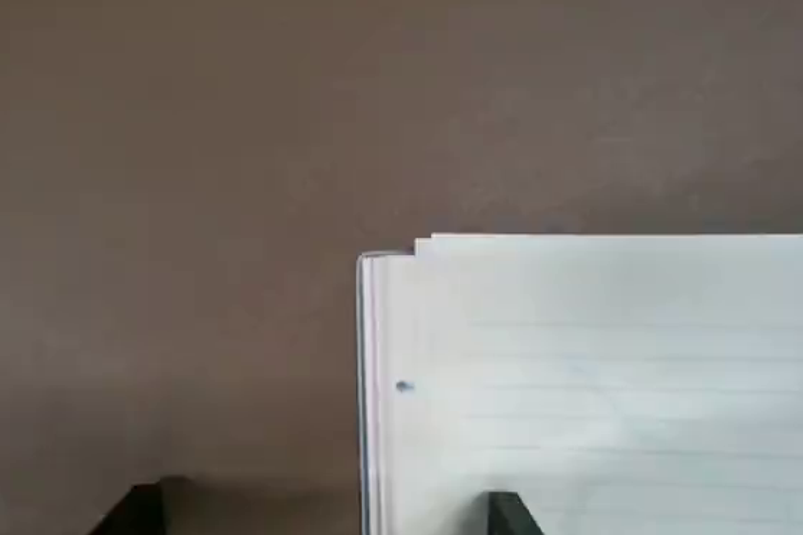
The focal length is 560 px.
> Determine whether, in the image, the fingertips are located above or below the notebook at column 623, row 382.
below
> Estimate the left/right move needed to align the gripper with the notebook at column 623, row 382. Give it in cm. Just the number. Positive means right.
7.6
